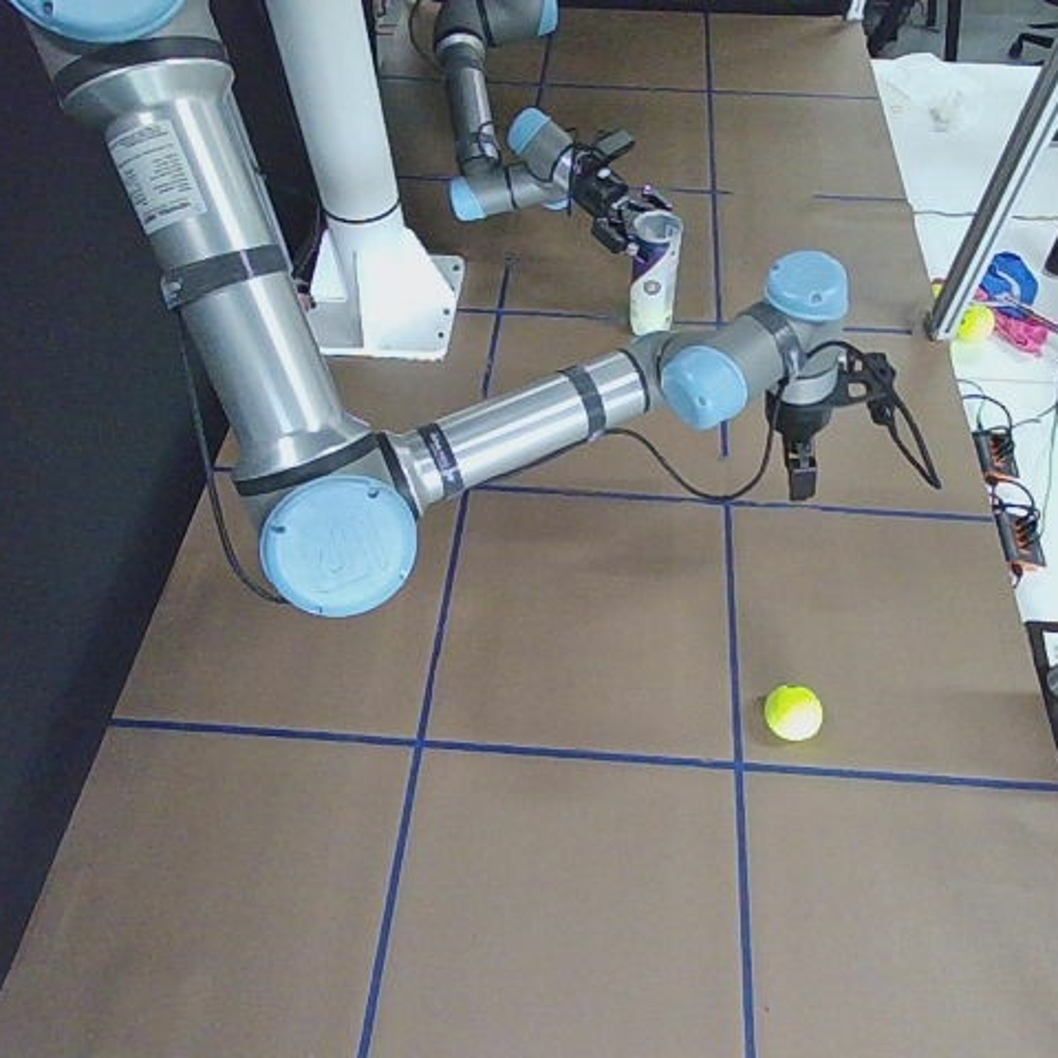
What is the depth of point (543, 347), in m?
1.431
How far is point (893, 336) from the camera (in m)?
1.449
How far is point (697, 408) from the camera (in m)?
0.760
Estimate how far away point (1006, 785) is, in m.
0.992
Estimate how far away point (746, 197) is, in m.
1.695
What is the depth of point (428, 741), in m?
1.026
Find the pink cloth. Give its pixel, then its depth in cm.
(1028, 333), 157.4 cm
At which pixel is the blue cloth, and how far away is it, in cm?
(1008, 274), 168.7 cm
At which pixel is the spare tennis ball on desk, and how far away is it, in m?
(977, 325), 1.550 m
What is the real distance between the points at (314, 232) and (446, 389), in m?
0.348
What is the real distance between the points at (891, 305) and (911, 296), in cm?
4.2
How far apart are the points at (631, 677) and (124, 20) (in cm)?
84.7
